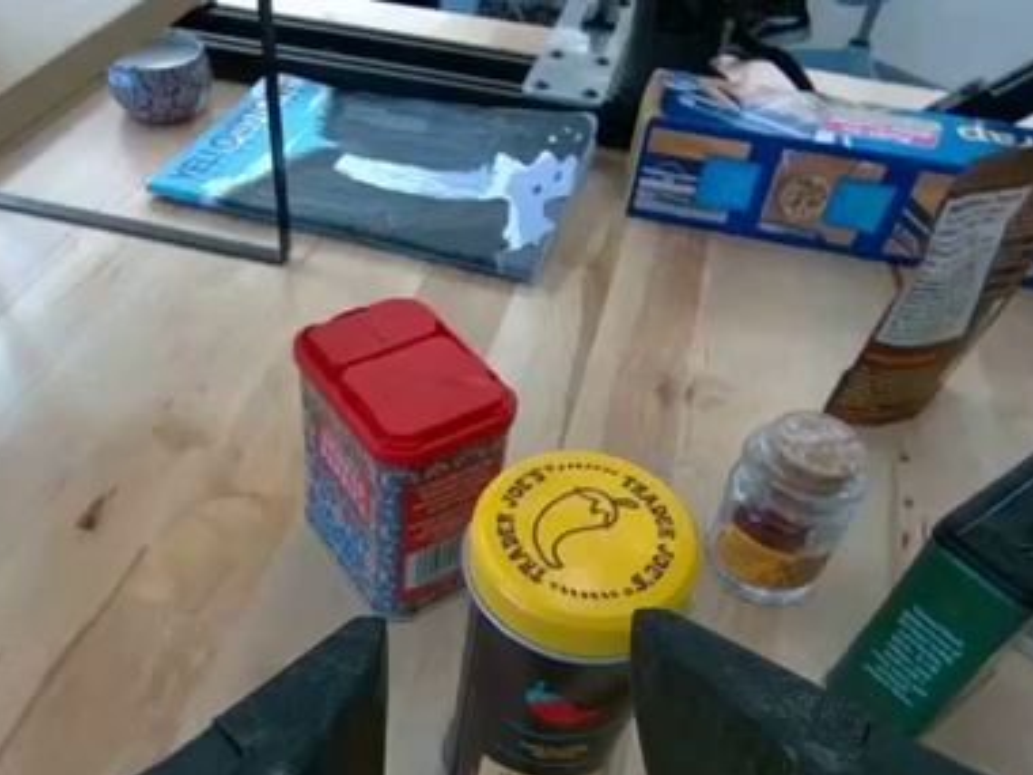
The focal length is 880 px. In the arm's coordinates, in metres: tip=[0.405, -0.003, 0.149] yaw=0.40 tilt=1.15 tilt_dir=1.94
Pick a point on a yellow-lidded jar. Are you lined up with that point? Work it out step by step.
Yellow-lidded jar: pixel (574, 640)
Where the gripper would land if lowered straight down: below the picture
Error right in the picture ≈ 0.023 m
Error up in the picture ≈ 0.039 m
Picture right, in the arm's axes = (cos(yaw), sin(yaw)) = (cos(0.40), sin(0.40)) = (0.921, 0.389)
Picture up, in the arm's axes = (-sin(yaw), cos(yaw)) = (-0.389, 0.921)
Move = error right × picture right + error up × picture up = 0.023 × (0.921, 0.389) + 0.039 × (-0.389, 0.921) = (0.006, 0.045) m
Target = tip + move = (0.405, -0.003) + (0.006, 0.045) = (0.411, 0.042) m
Length of the move = √(0.006² + 0.045²) = 0.045 m
Lined up (within 0.02 m)? 0.045 ≥ 0.02, so no
